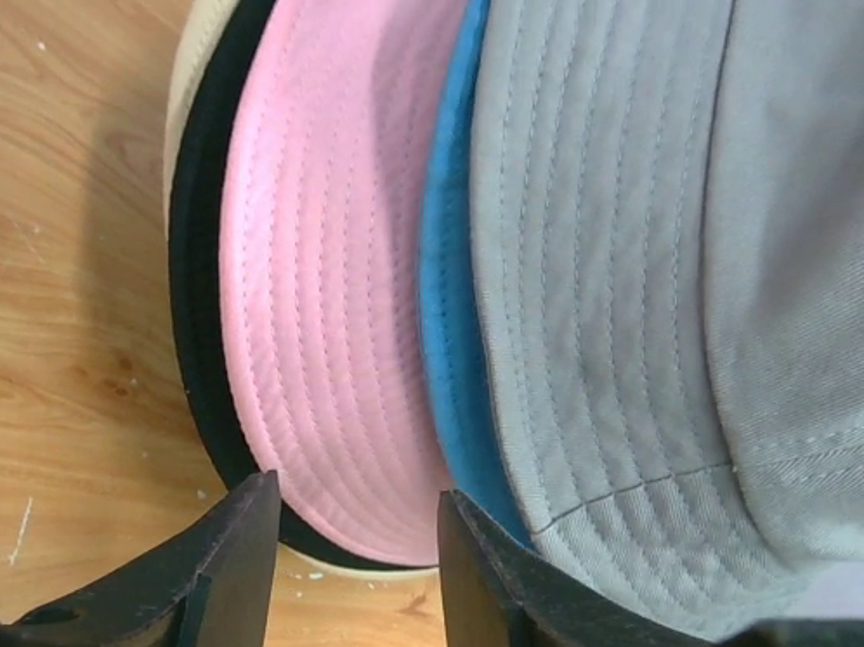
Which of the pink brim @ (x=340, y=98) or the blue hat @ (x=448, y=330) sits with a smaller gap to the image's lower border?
the blue hat
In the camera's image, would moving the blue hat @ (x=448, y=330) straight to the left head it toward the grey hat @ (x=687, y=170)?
no
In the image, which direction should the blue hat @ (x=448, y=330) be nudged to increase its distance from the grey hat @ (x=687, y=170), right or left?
left
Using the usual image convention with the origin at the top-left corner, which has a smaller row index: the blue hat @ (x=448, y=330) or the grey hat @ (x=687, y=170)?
the grey hat
